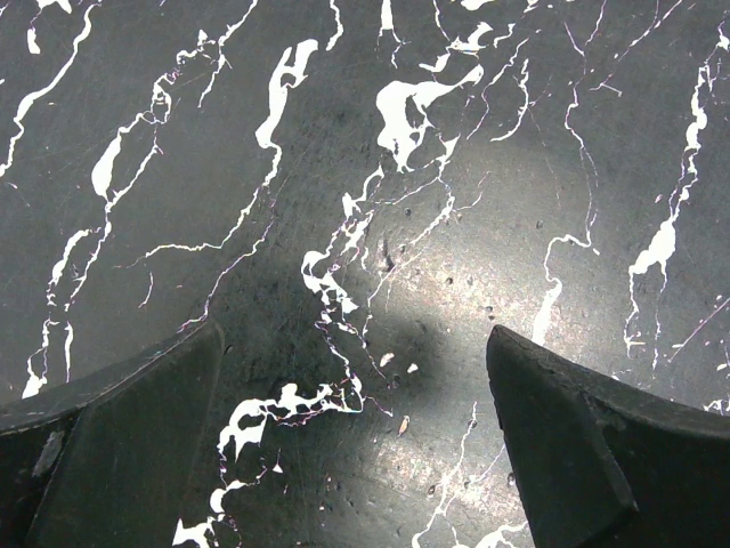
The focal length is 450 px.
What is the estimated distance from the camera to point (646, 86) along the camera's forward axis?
0.20 meters

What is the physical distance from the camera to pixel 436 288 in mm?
192

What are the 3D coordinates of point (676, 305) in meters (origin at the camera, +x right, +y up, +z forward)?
(0.139, -0.012, 0.193)

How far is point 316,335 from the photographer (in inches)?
7.49

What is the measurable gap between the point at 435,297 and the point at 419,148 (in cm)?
6.5

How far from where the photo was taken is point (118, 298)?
19.0 cm

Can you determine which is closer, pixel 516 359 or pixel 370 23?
pixel 516 359

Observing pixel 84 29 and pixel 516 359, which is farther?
pixel 84 29

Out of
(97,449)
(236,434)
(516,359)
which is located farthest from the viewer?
(236,434)

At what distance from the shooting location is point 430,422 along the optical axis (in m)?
0.19

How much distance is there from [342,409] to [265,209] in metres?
0.09

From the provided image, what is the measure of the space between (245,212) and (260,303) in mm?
39

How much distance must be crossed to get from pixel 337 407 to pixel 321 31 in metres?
0.16

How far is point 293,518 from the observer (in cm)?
18.7

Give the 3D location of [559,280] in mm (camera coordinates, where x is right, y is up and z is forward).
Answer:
(87, -2, 193)

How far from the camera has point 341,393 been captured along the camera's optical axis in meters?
0.19

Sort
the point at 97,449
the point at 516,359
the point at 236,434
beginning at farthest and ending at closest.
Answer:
the point at 236,434, the point at 516,359, the point at 97,449

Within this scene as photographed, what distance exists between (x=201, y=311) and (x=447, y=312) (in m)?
0.10

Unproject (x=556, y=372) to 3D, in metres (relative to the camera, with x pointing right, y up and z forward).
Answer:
(0.045, -0.022, 0.100)

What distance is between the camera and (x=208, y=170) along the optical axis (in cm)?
19.3

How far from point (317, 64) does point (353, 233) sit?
76 millimetres

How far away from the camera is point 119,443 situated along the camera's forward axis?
0.278 ft

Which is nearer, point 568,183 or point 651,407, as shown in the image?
point 651,407
